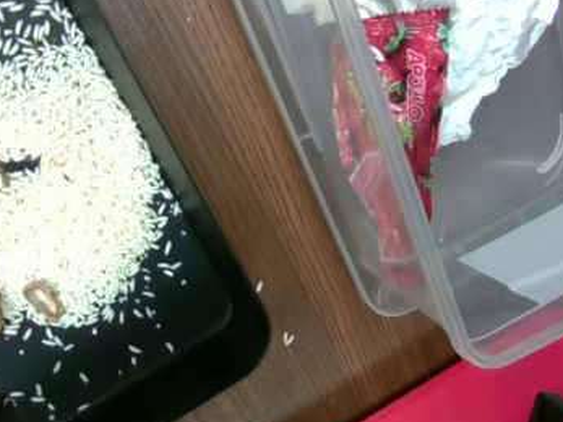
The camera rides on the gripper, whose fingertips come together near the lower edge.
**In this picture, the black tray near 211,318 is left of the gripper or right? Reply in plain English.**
Left.

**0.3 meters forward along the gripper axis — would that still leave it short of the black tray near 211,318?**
nope

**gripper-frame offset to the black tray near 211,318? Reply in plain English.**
Go 0.034 meters to the left, 0.092 meters down and 0.162 meters forward.

